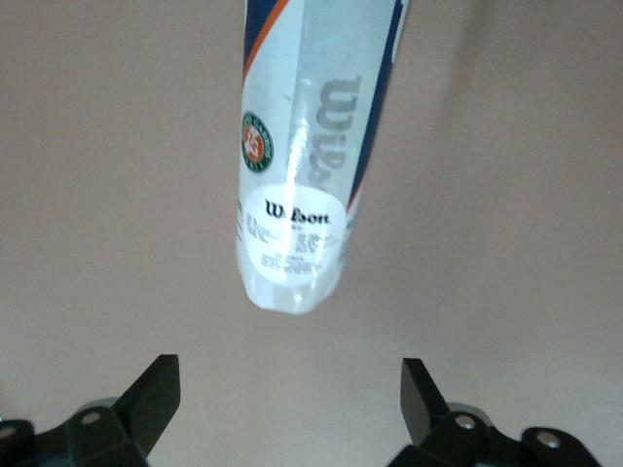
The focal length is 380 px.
camera depth of the spot at pixel (x=178, y=85): 237 millimeters
Euclidean the spot at pixel (x=363, y=107)–the spot at pixel (x=178, y=85): 137 millimeters
distance from the spot at pixel (x=128, y=108) to the spot at pixel (x=72, y=142): 54 millimeters
distance camera to the spot at pixel (x=363, y=107): 162 millimeters
real distance the spot at pixel (x=199, y=89) to the spot at pixel (x=264, y=372): 300 millimeters
